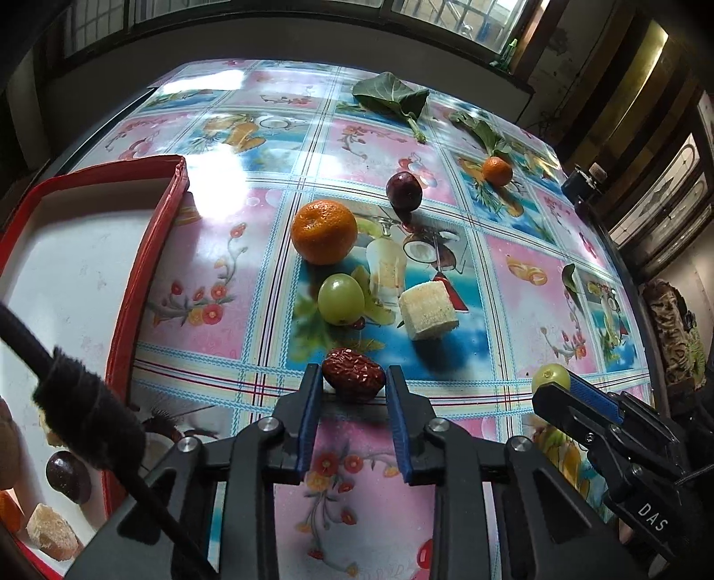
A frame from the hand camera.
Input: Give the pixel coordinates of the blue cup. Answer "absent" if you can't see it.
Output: absent
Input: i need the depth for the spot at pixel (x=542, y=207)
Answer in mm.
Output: 288mm.
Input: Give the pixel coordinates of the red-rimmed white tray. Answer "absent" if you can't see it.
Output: (x=147, y=250)
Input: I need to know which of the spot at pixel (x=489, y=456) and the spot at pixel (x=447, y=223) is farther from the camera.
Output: The spot at pixel (x=447, y=223).
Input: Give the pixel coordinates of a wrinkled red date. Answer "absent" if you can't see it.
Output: (x=353, y=374)
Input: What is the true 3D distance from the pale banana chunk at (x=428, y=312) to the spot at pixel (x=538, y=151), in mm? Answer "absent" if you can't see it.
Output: 515mm.
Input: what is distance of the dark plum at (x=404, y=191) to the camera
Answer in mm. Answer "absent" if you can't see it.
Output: 184mm.
